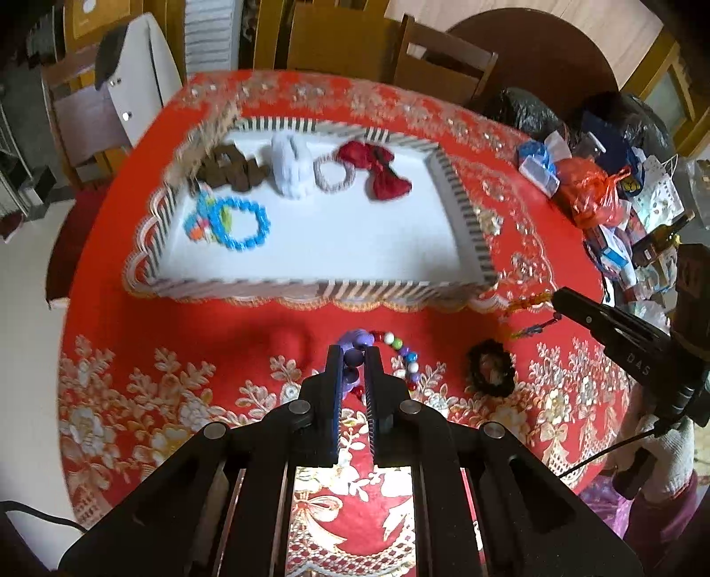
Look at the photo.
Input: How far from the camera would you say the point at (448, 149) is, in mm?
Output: ~415 mm.
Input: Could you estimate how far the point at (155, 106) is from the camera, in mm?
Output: ~486 mm.
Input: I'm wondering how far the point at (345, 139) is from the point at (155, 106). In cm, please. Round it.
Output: ~65 cm.
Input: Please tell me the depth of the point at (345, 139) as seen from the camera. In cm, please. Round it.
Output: ~32 cm.
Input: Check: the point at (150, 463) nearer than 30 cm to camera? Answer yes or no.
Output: Yes.
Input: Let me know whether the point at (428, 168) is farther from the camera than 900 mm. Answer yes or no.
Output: No.
